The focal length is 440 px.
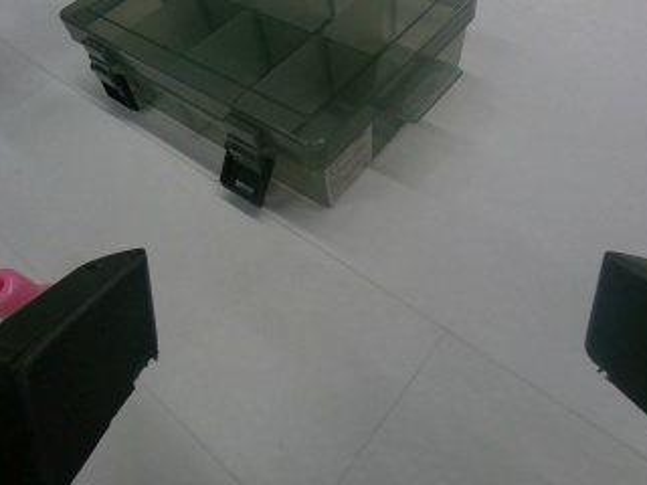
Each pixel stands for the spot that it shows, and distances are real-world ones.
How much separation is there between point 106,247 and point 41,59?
7.45 inches

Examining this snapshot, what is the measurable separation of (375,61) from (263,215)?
0.292ft

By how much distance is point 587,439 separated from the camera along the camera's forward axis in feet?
0.495

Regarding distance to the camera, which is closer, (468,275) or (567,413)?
(567,413)

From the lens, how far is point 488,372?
0.167 meters

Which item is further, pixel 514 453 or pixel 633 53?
pixel 633 53

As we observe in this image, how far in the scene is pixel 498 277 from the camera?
18.6 cm

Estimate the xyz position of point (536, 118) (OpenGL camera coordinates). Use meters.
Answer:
(0.113, 0.066, -0.231)

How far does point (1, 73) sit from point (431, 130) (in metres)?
0.303

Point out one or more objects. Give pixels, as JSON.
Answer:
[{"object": "box", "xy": [273, 69]}]

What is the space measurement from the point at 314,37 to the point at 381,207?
9.1 centimetres

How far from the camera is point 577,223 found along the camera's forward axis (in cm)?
19.5

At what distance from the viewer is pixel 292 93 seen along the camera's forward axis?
0.195m

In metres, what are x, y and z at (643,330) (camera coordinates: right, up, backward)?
(0.057, -0.016, -0.077)

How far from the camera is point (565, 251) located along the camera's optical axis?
189mm

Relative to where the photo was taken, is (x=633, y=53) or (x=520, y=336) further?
(x=633, y=53)

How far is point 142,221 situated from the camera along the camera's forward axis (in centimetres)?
22.7

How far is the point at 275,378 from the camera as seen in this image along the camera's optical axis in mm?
176
